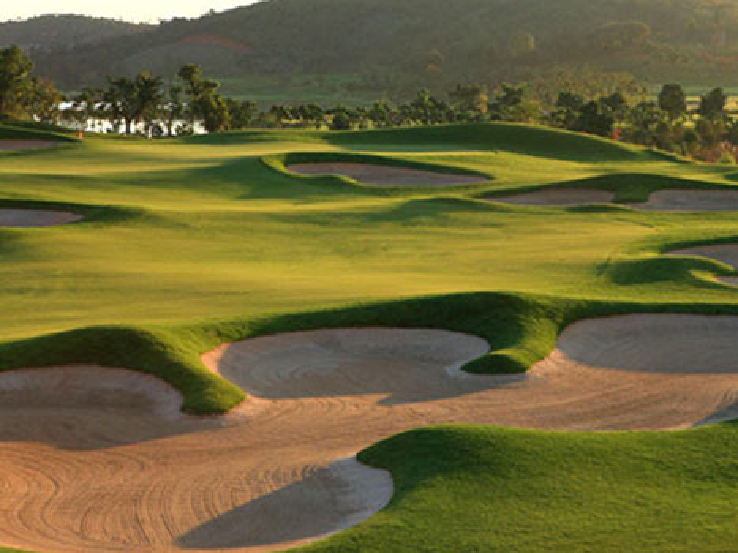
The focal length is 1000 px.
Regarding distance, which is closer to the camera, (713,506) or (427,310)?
(713,506)

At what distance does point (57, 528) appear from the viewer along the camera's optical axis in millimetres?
11215

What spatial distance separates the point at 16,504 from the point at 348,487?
4.03 m

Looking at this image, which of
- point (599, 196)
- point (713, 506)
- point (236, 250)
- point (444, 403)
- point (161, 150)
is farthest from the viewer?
point (161, 150)

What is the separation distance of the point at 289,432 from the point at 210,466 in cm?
172

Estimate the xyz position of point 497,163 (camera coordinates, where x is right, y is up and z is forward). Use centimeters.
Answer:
(696, 614, 5453)

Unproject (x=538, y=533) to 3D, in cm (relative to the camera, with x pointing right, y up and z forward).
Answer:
(166, -252, 983)

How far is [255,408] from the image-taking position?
15.7 m

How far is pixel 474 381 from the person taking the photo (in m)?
17.0

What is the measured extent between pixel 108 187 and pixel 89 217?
832 cm

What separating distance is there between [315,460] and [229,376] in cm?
416

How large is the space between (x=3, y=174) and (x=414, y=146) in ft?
97.1

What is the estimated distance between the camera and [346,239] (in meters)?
31.8

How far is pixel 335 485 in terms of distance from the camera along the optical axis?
12.2m

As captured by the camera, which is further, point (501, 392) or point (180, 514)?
point (501, 392)

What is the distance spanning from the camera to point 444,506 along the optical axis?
10.6m

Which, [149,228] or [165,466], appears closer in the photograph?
[165,466]

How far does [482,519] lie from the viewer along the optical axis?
10.2 m

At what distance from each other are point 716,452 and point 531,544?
384cm

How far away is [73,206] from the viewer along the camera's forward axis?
1384 inches

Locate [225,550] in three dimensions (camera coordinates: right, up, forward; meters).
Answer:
(-1.48, -2.82, 10.27)

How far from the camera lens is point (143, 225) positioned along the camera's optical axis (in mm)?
32924

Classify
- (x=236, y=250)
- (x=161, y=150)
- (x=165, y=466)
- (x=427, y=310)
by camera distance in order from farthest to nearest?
(x=161, y=150) → (x=236, y=250) → (x=427, y=310) → (x=165, y=466)
